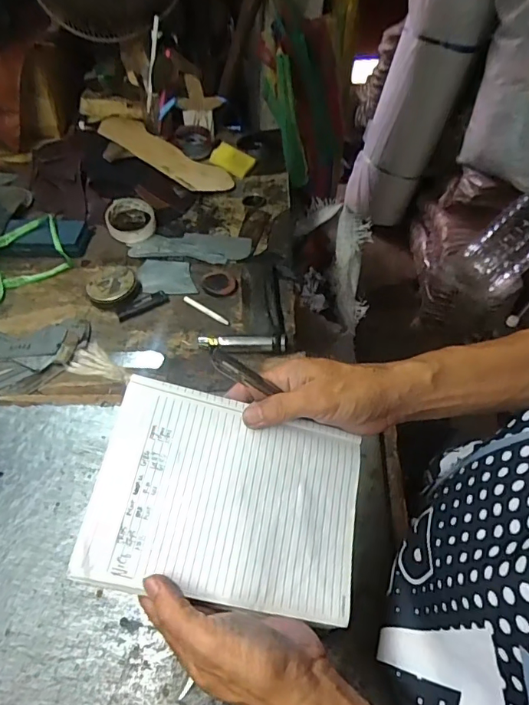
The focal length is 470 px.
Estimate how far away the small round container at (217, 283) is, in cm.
74.5
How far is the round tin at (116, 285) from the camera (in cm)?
73.9
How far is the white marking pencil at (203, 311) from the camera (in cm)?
71.4
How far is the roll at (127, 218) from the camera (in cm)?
85.5
